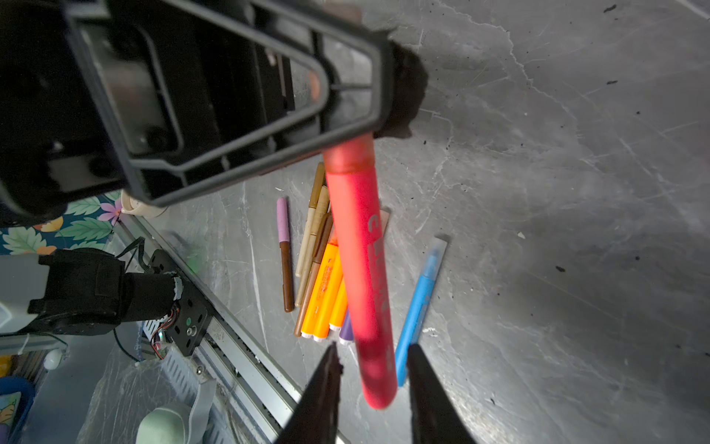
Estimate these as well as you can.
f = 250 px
Which direction, left or right, in the camera's frame, would you tell someone to slide the gripper so it sits level with the pink cap at (282,208) side to side? left
If the arm on the image's left takes whichever of the two is further left, which does it take, the blue plastic marker at (427,278) or the pink cap at (282,208)? the pink cap
A list sorted from nearest to farthest from the camera puts the blue plastic marker at (427,278) before the pink cap at (282,208). Is that order correct or wrong? correct
As seen from the camera, a string stretched from the blue plastic marker at (427,278) to the gripper would run in which direction, left or right? left
